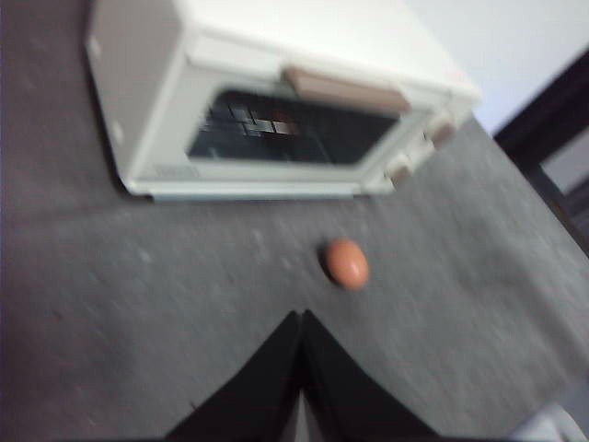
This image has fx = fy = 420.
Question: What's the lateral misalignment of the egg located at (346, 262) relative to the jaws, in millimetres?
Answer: right: 49 millimetres

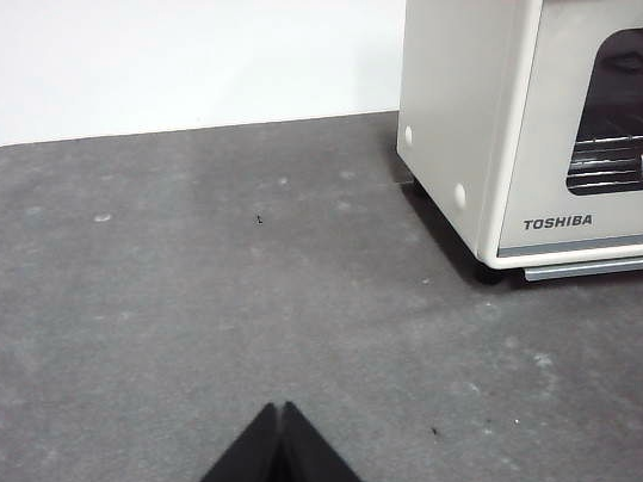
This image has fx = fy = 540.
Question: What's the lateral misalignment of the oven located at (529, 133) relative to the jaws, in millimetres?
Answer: right: 131 millimetres

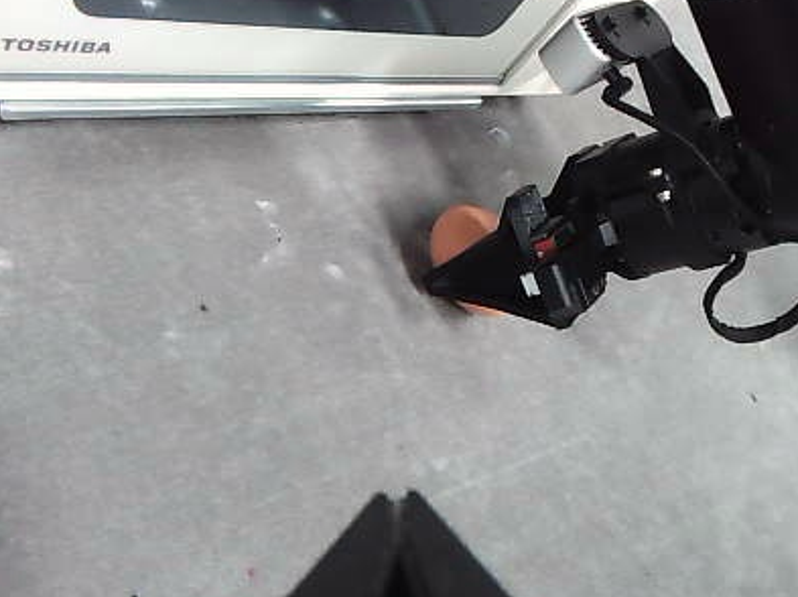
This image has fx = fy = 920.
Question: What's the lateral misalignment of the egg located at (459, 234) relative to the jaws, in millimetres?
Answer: right: 29 millimetres

